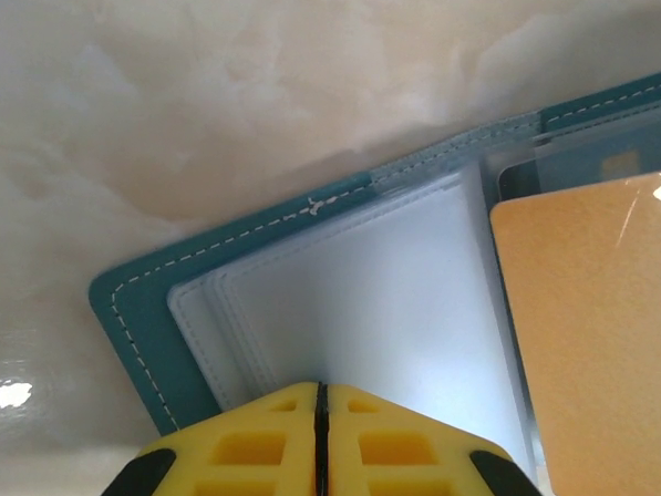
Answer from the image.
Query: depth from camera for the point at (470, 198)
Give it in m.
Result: About 0.094 metres.
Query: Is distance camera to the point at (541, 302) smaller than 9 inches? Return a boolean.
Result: True
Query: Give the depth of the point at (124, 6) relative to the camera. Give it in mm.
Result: About 72 millimetres.
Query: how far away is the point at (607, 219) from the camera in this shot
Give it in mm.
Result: About 85 millimetres.
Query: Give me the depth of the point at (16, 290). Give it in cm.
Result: About 7.6 centimetres.
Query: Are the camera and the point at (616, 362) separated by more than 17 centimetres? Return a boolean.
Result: False
